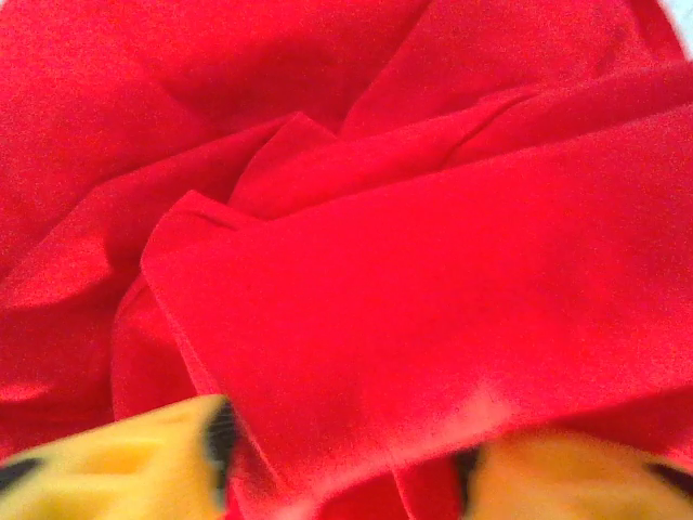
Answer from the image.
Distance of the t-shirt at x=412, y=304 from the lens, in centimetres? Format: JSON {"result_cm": 9.9}
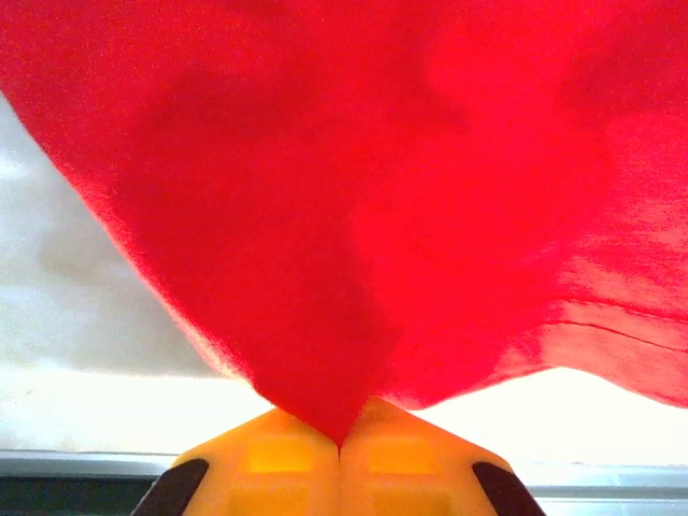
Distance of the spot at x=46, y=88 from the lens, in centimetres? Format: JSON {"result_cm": 6.6}
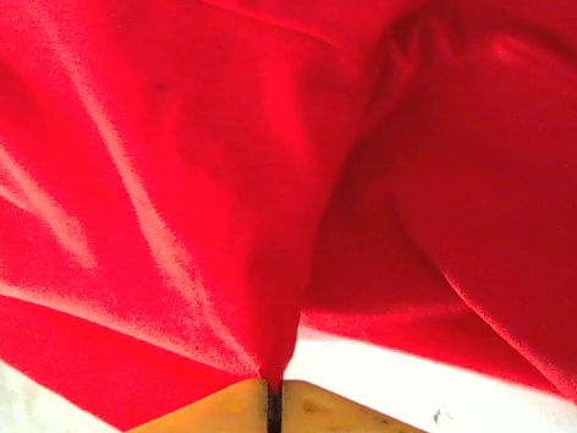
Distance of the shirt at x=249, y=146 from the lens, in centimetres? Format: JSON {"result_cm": 14.5}
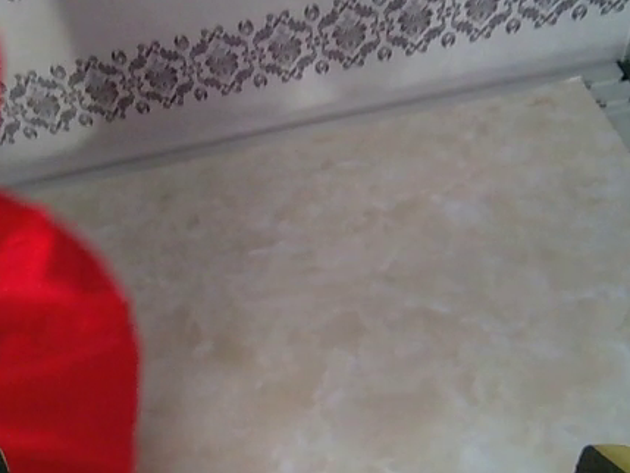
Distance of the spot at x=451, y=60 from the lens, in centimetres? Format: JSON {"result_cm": 56.2}
